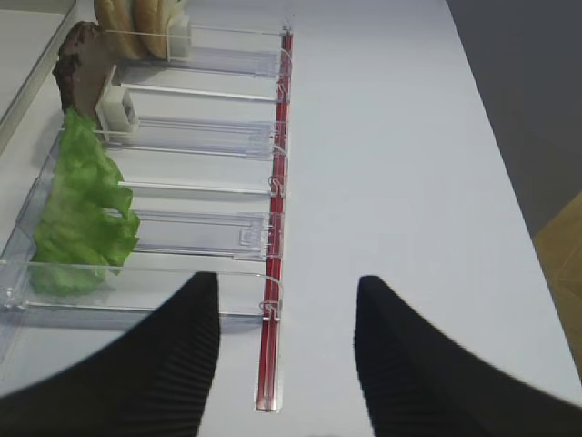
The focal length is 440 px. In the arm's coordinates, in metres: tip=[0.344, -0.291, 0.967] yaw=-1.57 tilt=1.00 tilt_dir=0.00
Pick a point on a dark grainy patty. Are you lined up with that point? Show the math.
Dark grainy patty: pixel (77, 68)
Where the gripper would land if lowered vertically: (286, 418)
Offset right in the picture ≈ -0.148 m
Offset up in the picture ≈ 0.205 m
Picture right, in the arm's axes = (cos(yaw), sin(yaw)) = (cos(-1.57), sin(-1.57)) = (0.001, -1.000)
Picture up, in the arm's axes = (-sin(yaw), cos(yaw)) = (1.000, 0.001)
Move = offset right * picture right + offset up * picture up = -0.148 * (0.001, -1.000) + 0.205 * (1.000, 0.001) = (0.205, 0.148) m
Goal = tip + move = (0.344, -0.291) + (0.205, 0.148) = (0.549, -0.143) m
Distance to move = sqrt(0.205^2 + 0.148^2) = 0.253 m
Lined up (within 0.02 m)? 0.253 >= 0.02, so no
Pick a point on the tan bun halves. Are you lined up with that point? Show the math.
Tan bun halves: pixel (137, 22)
Where the gripper would land if lowered vertically: (286, 418)
Offset right in the picture ≈ -0.137 m
Offset up in the picture ≈ 0.310 m
Picture right, in the arm's axes = (cos(yaw), sin(yaw)) = (cos(-1.57), sin(-1.57)) = (0.001, -1.000)
Picture up, in the arm's axes = (-sin(yaw), cos(yaw)) = (1.000, 0.001)
Move = offset right * picture right + offset up * picture up = -0.137 * (0.001, -1.000) + 0.310 * (1.000, 0.001) = (0.310, 0.137) m
Goal = tip + move = (0.344, -0.291) + (0.310, 0.137) = (0.654, -0.154) m
Distance to move = sqrt(0.310^2 + 0.137^2) = 0.339 m
Lined up (within 0.02 m)? 0.339 >= 0.02, so no
